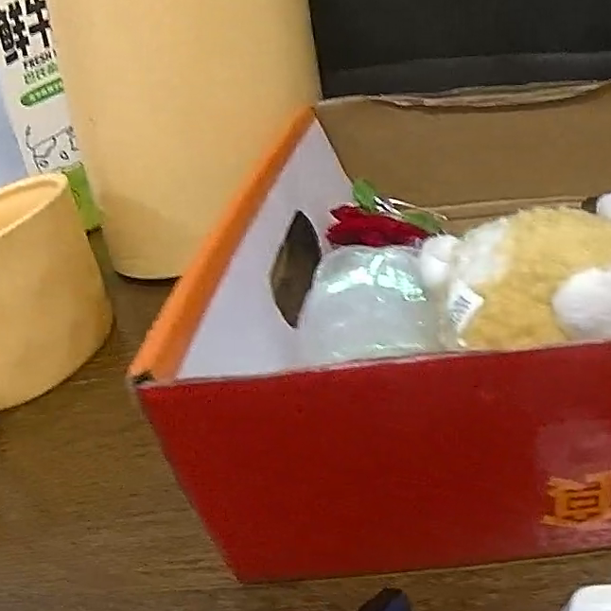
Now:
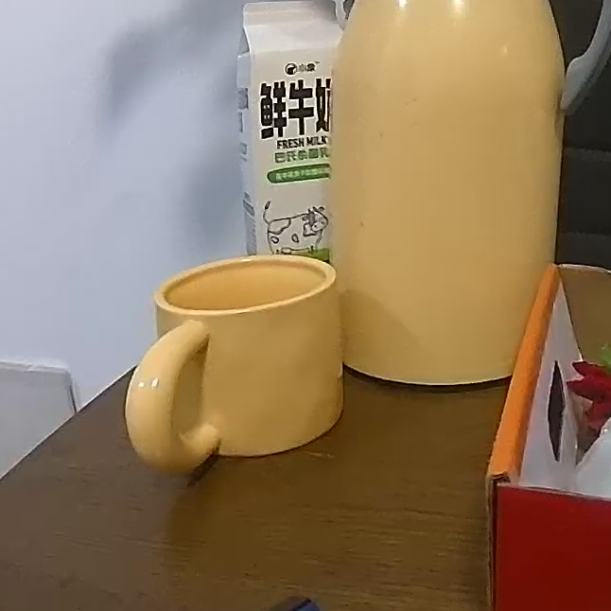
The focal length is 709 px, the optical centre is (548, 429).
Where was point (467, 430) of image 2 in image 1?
hidden
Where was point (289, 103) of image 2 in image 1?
[28, 20]
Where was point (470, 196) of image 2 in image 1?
[196, 55]
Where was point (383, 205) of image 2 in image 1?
[109, 93]
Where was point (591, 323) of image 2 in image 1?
[363, 160]
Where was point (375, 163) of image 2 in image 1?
[91, 52]
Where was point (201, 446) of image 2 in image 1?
out of view
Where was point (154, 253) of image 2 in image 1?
out of view
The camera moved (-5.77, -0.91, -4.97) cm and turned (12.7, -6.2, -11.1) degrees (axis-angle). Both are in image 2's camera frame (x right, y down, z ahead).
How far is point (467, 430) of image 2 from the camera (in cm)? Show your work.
Same point in image 1: hidden, so can't triangulate
Depth by eye ≈ 35.9 cm
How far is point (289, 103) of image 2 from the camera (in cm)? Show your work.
Same point in image 1: (28, 20)
Lens distortion: too large to triangulate
Depth by eye ≈ 41.7 cm
